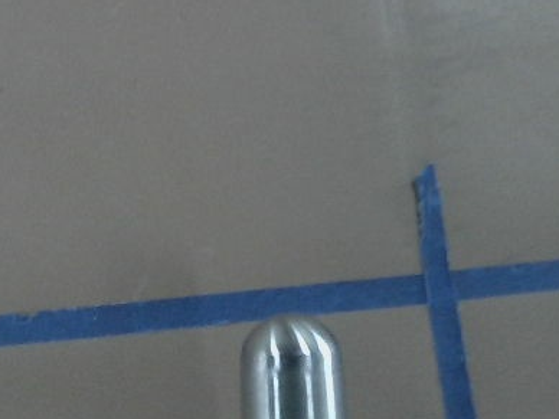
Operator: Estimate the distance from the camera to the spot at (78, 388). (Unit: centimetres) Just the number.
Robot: 21.0
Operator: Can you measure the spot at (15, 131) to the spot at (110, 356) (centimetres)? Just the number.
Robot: 8.2
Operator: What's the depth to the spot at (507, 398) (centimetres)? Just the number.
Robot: 21.8
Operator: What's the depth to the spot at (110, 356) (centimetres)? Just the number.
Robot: 21.2
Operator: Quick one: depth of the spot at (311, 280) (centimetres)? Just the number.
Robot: 22.1
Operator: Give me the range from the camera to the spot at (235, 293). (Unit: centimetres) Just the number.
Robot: 21.9
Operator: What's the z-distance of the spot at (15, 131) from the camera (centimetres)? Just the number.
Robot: 22.4
